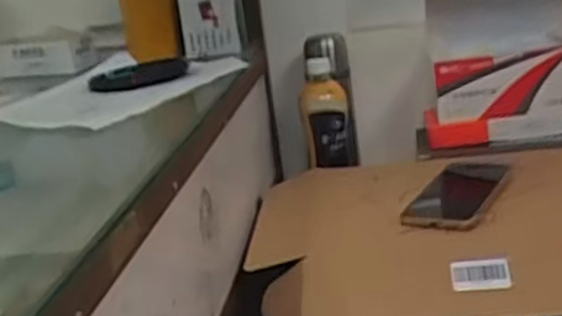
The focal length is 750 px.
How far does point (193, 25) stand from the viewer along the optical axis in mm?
1026

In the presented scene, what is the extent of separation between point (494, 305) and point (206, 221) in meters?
0.326

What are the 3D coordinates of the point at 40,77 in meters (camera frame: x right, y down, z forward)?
(-0.332, -0.112, 1.036)

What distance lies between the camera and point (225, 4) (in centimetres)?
100.9

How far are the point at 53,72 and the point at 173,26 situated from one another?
17.5 cm

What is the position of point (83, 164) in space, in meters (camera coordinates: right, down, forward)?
(-0.269, 0.009, 1.024)

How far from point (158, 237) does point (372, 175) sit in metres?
0.365

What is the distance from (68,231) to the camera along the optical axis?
1267 mm

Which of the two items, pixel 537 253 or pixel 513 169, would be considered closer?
pixel 537 253

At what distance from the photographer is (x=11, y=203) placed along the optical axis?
1.190 m

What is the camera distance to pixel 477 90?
96.7cm

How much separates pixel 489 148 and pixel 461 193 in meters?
0.073

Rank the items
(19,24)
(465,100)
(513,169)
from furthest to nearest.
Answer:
(19,24)
(465,100)
(513,169)

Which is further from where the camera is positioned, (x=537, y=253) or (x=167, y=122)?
(x=167, y=122)

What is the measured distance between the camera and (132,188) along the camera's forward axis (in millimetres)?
1049

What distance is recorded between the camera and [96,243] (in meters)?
0.445

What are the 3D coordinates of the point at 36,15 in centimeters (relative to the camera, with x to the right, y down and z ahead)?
(-34.2, -20.0, 105.2)

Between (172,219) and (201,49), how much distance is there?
45.5 centimetres

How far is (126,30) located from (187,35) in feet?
0.311

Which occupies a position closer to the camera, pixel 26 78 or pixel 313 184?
pixel 313 184

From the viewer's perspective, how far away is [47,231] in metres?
1.268

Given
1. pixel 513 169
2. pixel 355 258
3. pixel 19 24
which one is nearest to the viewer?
pixel 355 258

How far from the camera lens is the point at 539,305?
79.3 centimetres
